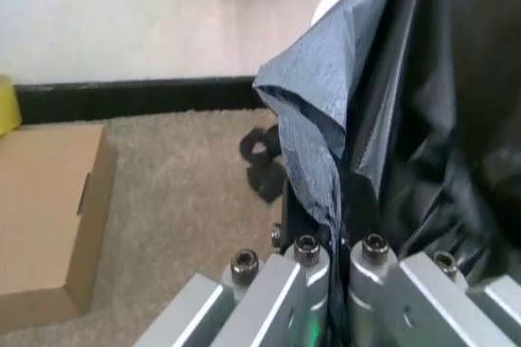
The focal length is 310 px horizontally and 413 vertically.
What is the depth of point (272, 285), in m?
0.08
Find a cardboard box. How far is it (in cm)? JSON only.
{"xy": [53, 171], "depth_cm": 36.2}
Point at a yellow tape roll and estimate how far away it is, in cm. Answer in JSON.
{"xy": [7, 112], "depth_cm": 38.8}
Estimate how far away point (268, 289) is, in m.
0.08
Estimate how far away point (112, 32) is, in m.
0.44
